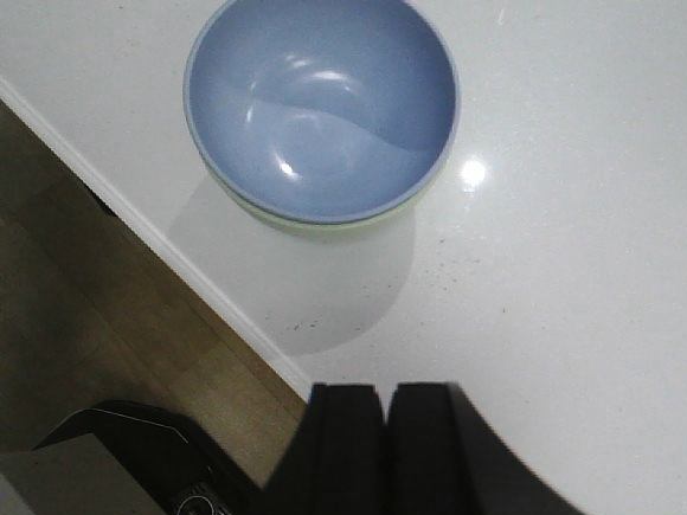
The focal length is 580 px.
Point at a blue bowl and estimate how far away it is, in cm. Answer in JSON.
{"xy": [320, 101], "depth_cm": 34.9}
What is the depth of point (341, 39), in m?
0.334
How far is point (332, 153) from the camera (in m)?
0.343
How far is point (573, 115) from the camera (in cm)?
38.3
